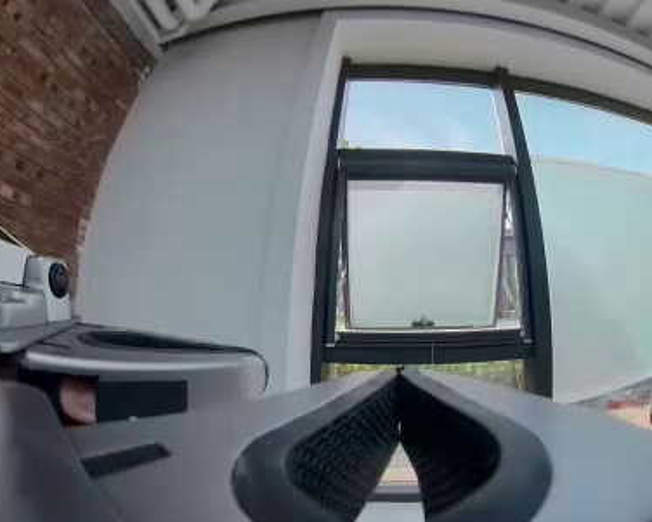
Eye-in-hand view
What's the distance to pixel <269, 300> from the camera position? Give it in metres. 0.832 m, roughly.
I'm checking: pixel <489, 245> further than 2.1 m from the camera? no
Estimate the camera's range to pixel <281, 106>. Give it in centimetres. Approximately 97.5 cm.
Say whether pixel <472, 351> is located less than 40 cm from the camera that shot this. no
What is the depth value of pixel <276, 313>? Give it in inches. I'd estimate 32.3 in.
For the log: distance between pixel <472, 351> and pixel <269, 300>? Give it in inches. roughly 30.7 in
